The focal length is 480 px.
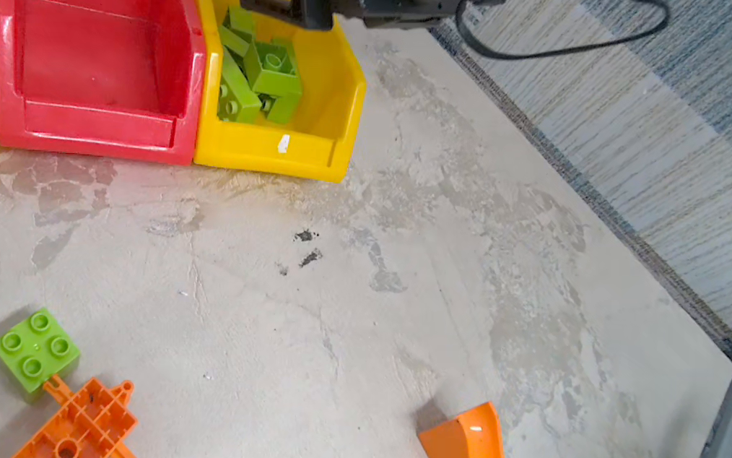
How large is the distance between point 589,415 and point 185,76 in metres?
0.387

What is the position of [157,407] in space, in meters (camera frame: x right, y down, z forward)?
(-0.114, 0.092, 0.242)

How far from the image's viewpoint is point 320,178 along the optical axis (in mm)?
372

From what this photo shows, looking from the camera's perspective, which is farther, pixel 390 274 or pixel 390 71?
pixel 390 71

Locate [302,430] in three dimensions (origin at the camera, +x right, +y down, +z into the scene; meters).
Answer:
(-0.039, 0.113, 0.285)

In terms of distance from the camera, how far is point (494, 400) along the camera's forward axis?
38.6 cm

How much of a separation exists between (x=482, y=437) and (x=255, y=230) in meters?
0.191

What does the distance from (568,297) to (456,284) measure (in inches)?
5.10

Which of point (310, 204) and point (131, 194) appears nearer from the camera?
point (131, 194)

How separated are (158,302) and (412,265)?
0.703 ft

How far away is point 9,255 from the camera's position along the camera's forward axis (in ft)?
0.776

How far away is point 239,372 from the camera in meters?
0.281

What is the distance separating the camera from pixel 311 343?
32.2cm

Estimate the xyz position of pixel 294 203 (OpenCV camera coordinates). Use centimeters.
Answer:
(-5.8, -1.8, 38.2)

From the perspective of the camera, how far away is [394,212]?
44.1cm

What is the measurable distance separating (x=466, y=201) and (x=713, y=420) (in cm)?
27.5

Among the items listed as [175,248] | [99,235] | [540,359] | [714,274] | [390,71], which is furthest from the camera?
[714,274]

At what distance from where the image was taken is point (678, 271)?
25.92 inches

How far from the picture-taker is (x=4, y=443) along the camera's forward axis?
0.621ft

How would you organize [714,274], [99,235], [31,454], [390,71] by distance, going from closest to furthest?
1. [31,454]
2. [99,235]
3. [390,71]
4. [714,274]

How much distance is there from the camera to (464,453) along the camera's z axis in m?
0.308

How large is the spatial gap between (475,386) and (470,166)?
231mm
